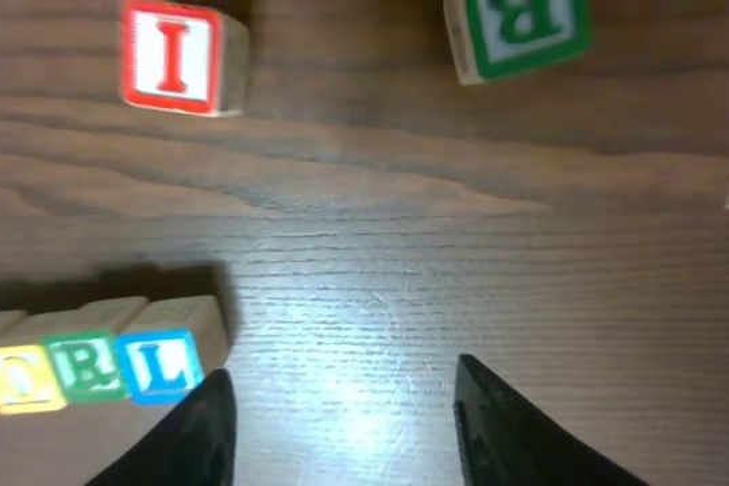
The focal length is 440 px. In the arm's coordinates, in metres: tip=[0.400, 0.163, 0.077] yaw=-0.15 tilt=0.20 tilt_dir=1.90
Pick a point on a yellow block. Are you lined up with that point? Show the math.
Yellow block: pixel (22, 382)
Where the gripper would land: (352, 274)
Gap right in the picture ≈ -0.128 m
Gap up in the picture ≈ -0.041 m
Picture right, in the arm's axes = (cos(yaw), sin(yaw)) = (cos(-0.15), sin(-0.15)) = (0.989, -0.149)
Picture up, in the arm's axes = (-sin(yaw), cos(yaw)) = (0.149, 0.989)
Move = gap right * picture right + gap up * picture up = -0.128 * (0.989, -0.149) + (-0.041) * (0.149, 0.989) = (-0.133, -0.021) m
New position = tip + move = (0.400, 0.163) + (-0.133, -0.021) = (0.267, 0.142) m
Length of the move = sqrt((-0.133)^2 + (-0.021)^2) = 0.135 m
Lined up (within 0.02 m)? 0.135 >= 0.02, so no
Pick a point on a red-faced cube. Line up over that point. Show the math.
Red-faced cube: pixel (184, 41)
Where the gripper would land: (352, 274)
Gap right in the picture ≈ -0.049 m
Gap up in the picture ≈ 0.083 m
Picture right, in the arm's axes = (cos(yaw), sin(yaw)) = (cos(-0.15), sin(-0.15)) = (0.989, -0.149)
Picture up, in the arm's axes = (-sin(yaw), cos(yaw)) = (0.149, 0.989)
Move = gap right * picture right + gap up * picture up = -0.049 * (0.989, -0.149) + 0.083 * (0.149, 0.989) = (-0.036, 0.089) m
New position = tip + move = (0.400, 0.163) + (-0.036, 0.089) = (0.364, 0.252) m
Length of the move = sqrt((-0.036)^2 + 0.089^2) = 0.096 m
Lined up to begin with (within 0.02 m)? 0.096 >= 0.02, so no
